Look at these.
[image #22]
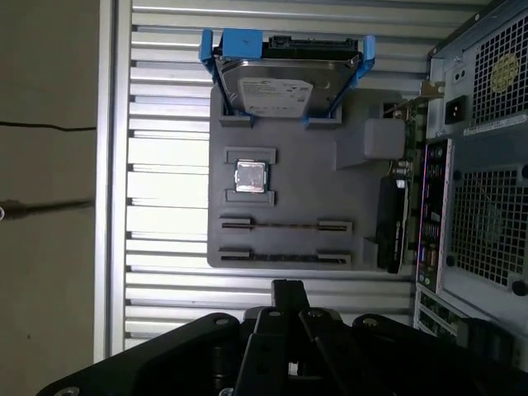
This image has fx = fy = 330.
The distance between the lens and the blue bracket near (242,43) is 8 in.
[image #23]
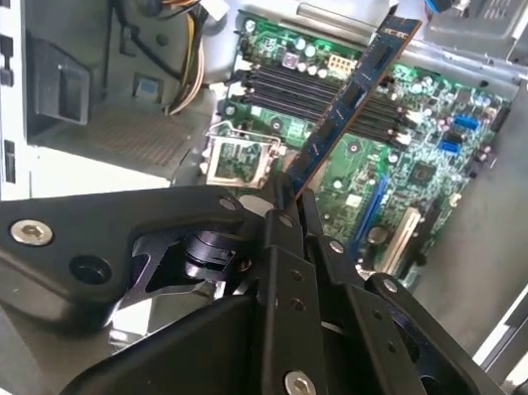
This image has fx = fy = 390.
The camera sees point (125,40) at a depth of 14 in.
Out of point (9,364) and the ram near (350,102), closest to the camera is point (9,364).
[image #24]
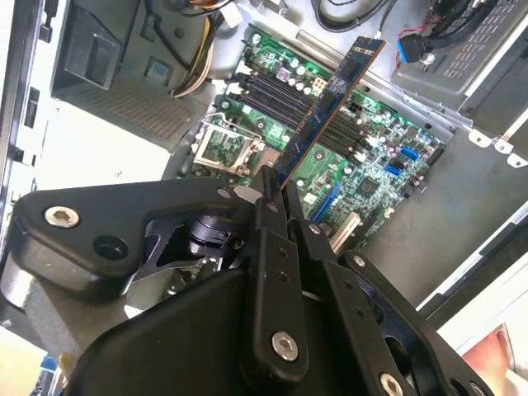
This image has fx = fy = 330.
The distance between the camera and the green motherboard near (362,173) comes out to 15 in.
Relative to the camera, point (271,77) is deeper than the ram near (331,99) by 7 in.
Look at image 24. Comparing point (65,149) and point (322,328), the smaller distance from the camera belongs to point (322,328).
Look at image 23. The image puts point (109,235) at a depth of 3 in.
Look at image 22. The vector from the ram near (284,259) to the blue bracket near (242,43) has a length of 9 in.
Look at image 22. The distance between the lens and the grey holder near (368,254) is 14 in.
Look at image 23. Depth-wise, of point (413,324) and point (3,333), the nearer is point (3,333).
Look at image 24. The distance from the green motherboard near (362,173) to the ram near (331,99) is 10 in.
